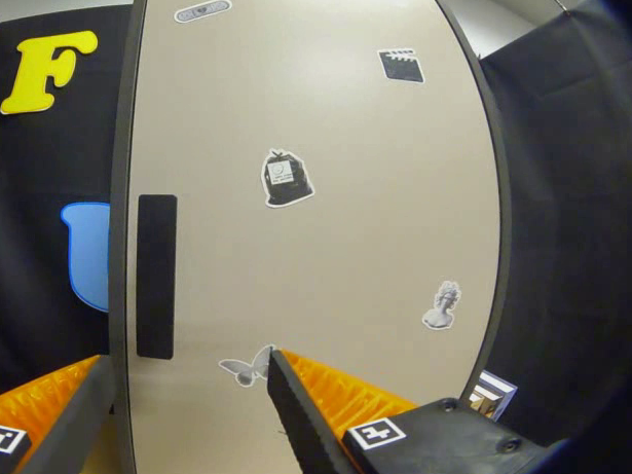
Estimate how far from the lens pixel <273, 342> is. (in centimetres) 26.8 centimetres
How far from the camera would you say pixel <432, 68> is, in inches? 12.0 inches
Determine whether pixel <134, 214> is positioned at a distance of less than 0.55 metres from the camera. yes
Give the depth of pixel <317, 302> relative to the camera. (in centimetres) 27.5 centimetres
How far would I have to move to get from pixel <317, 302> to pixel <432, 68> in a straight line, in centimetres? 29.3 centimetres
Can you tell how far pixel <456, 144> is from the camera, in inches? 12.0 inches
